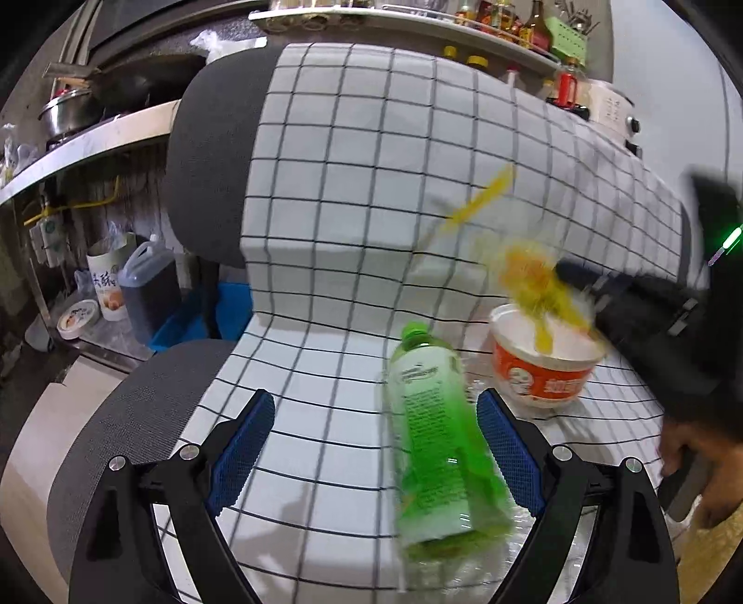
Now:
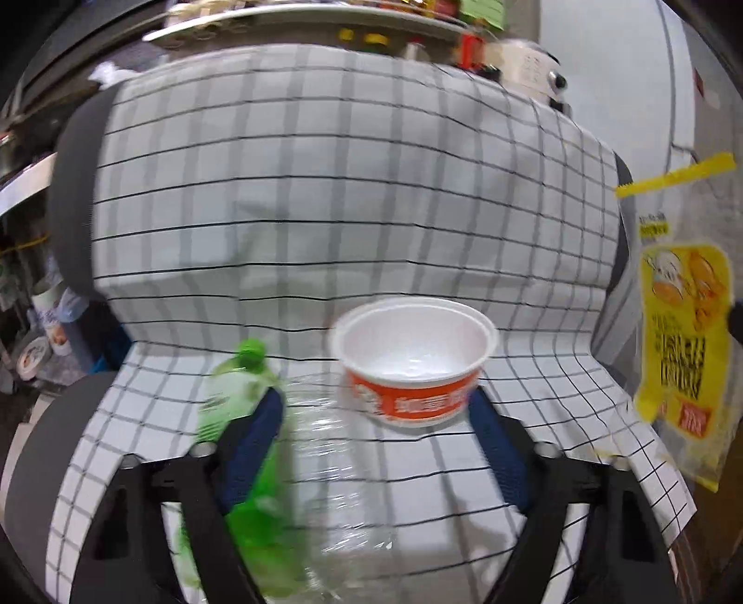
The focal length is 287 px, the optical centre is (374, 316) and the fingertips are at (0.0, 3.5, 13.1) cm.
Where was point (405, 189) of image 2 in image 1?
[549, 215]
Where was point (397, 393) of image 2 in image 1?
[549, 374]
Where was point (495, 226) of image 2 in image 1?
[599, 254]
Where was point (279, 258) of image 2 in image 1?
[455, 253]
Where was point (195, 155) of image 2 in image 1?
[381, 141]
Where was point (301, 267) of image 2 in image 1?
[468, 265]
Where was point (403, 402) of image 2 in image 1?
[552, 383]
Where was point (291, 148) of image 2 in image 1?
[474, 161]
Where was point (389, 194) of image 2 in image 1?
[539, 217]
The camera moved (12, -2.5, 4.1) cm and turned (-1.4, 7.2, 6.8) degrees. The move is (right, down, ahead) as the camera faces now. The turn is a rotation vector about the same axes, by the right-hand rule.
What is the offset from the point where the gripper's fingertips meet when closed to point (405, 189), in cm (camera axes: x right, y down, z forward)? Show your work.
In image 1: (549, 215)
Lens distortion: too large to triangulate
Estimated depth ≈ 24.3 cm
Right of the camera ≈ 2.9 cm
Down from the camera ≈ -11.6 cm
From the fingertips = (right, down, depth) - fingertips = (2.9, -11.6, 24.3) - (0.0, 3.5, 13.1) = (2.9, -15.1, 11.2) cm
Between the fingers? no
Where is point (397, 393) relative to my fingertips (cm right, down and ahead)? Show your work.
In image 1: (549, 374)
Lens distortion: too large to triangulate
Estimated depth ≈ 20.1 cm
Right of the camera = (x - centre x) · depth / focal length = (397 - 374) · 20.1 / 287 = 1.6 cm
Down from the camera = (y - centre y) · depth / focal length = (393 - 316) · 20.1 / 287 = 5.4 cm
From the fingertips = (right, down, depth) - fingertips = (1.6, 5.4, 20.1) - (0.0, 3.5, 13.1) = (1.6, 1.9, 7.0) cm
Between the fingers? no
